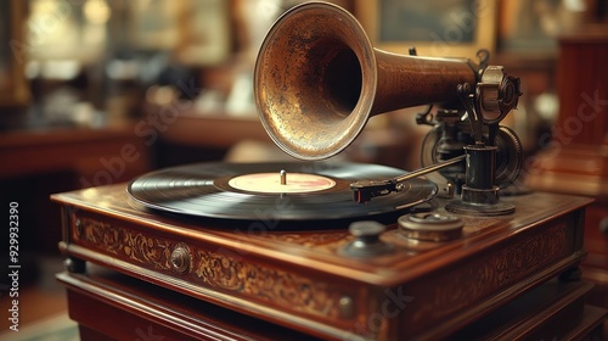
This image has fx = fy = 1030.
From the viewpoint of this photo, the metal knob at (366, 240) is 86.7 cm away.
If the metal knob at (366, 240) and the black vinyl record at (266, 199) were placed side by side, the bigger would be the black vinyl record.
